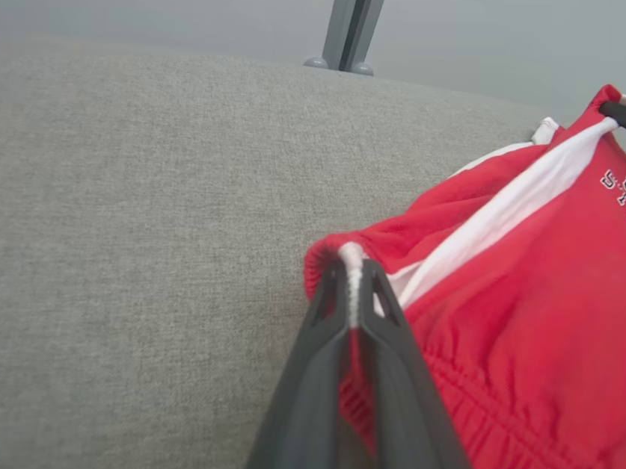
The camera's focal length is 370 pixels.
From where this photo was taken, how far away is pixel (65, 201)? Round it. 6 in
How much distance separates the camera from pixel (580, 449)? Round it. 4 in
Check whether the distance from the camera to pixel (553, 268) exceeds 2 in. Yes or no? yes
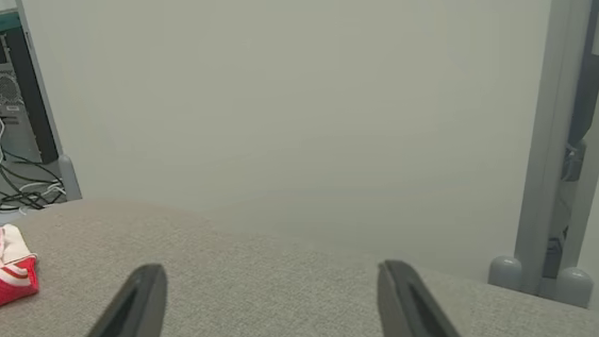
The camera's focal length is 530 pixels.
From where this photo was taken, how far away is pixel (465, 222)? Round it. 27 in
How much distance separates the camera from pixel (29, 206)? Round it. 59 in
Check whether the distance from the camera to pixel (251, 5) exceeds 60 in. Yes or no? no
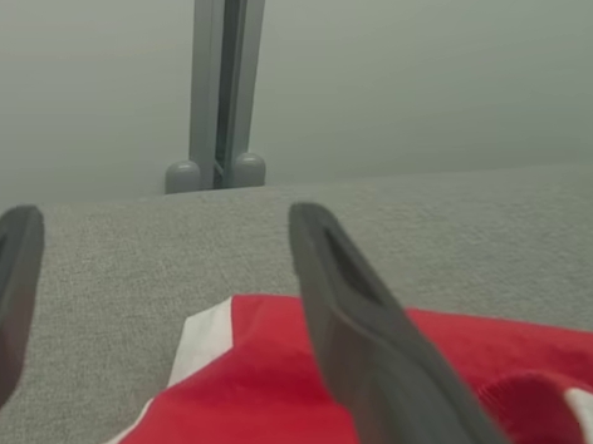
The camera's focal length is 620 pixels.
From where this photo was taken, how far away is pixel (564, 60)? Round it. 30 in
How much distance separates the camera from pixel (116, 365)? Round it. 10 in
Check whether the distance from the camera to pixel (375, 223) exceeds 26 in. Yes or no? no
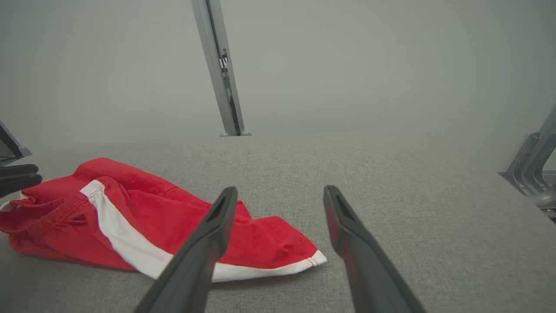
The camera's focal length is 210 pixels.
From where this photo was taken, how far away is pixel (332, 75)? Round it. 25 in
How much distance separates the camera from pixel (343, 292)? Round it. 8 in
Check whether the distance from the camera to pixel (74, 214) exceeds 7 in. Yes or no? yes
